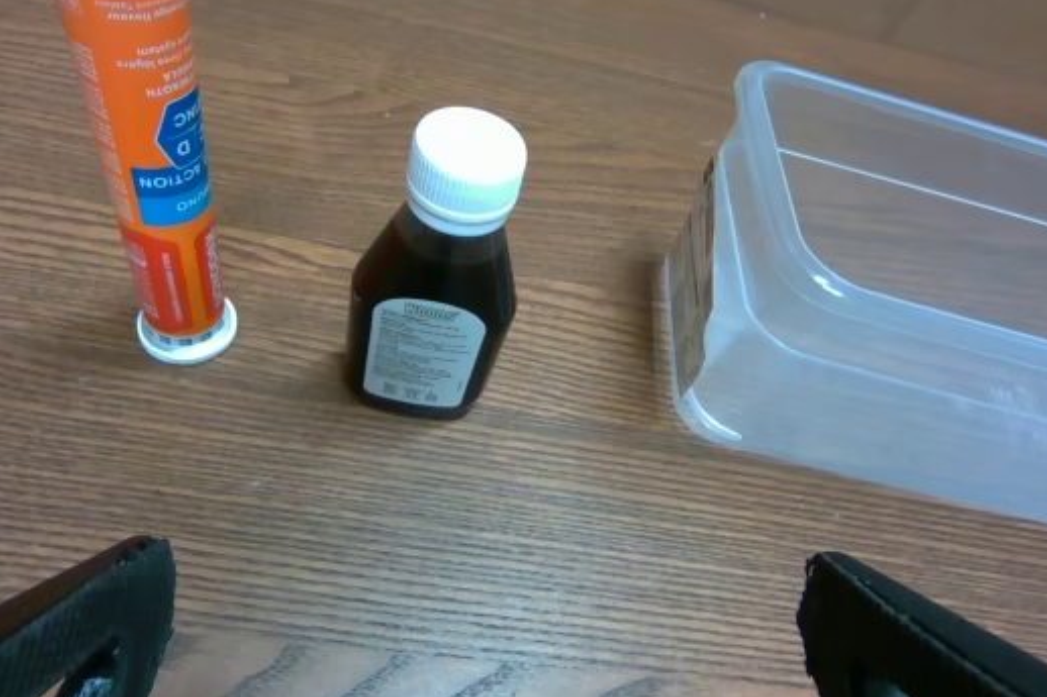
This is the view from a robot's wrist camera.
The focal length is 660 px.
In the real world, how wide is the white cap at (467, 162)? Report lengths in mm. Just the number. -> 28
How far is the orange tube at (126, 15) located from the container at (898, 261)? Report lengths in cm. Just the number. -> 33.7
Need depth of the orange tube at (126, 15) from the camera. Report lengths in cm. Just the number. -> 13.9
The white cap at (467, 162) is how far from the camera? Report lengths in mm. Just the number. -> 160
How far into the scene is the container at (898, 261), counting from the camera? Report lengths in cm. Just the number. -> 32.3
